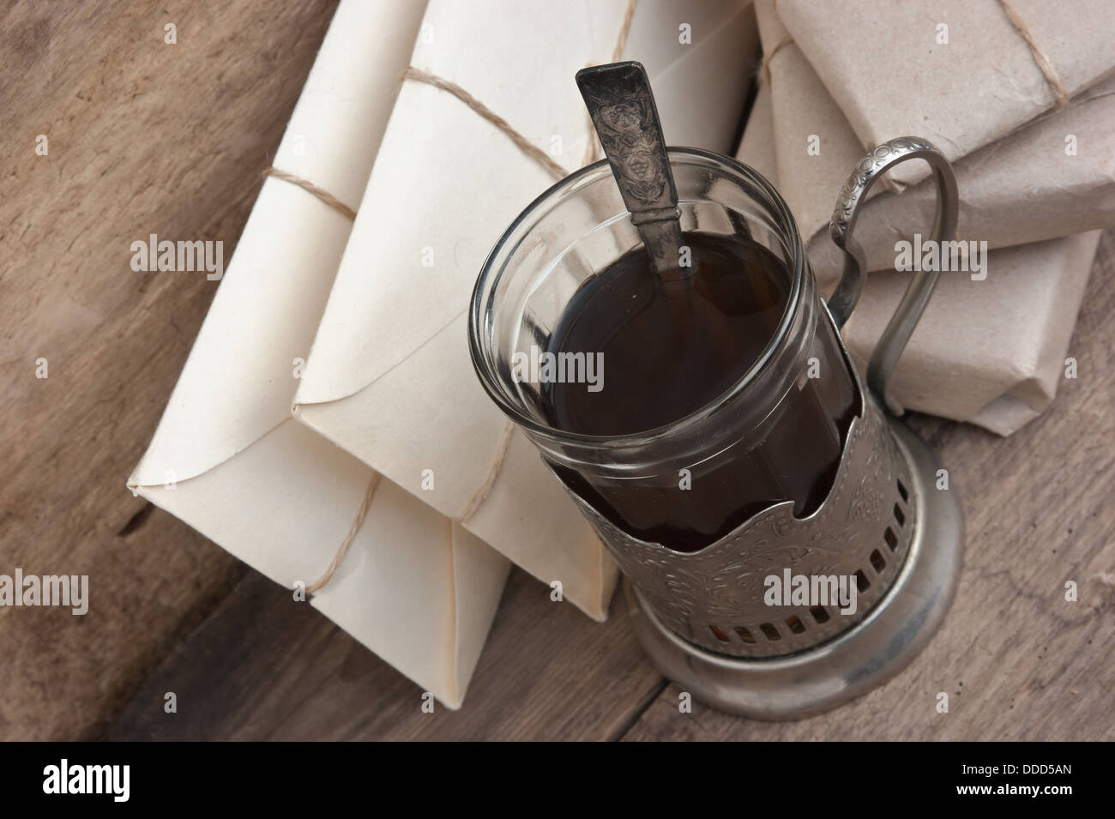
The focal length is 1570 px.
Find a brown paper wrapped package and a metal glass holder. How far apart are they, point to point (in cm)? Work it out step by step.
Brown paper wrapped package: pixel (968, 319), depth: about 35.1 cm
Metal glass holder: pixel (836, 538), depth: about 32.6 cm
Difference across the image: about 5.8 cm
Depth difference = 35.1 - 32.6 = 2.5 cm
Distance = sqrt(difference across the image^2 + depth difference^2) = sqrt(5.8^2 + 2.5^2) = 6.3 cm
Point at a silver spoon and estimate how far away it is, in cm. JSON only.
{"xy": [636, 155], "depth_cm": 29.7}
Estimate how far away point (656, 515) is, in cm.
31.1
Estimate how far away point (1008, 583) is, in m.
0.359
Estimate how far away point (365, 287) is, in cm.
32.9
